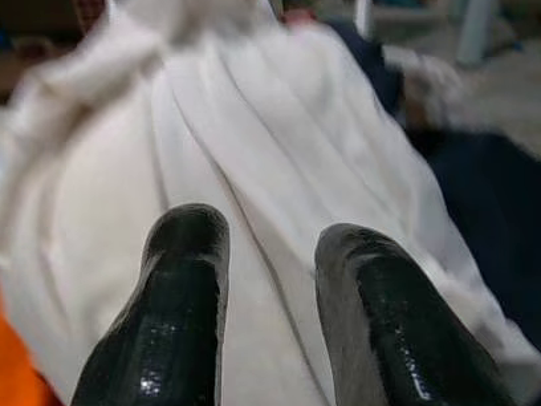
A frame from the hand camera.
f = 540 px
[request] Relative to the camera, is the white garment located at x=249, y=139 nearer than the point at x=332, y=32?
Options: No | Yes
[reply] Yes
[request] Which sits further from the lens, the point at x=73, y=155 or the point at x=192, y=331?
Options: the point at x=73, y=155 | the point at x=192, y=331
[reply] the point at x=73, y=155
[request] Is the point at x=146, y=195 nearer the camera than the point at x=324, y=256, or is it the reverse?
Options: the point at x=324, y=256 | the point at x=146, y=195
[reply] the point at x=324, y=256
